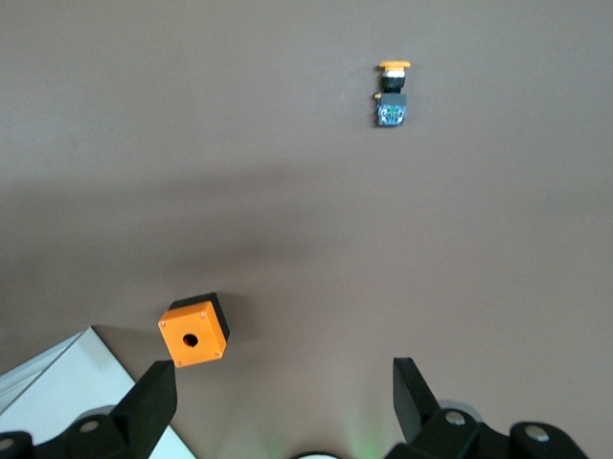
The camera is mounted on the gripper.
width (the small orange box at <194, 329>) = 9 centimeters
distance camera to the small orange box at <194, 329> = 52 centimeters
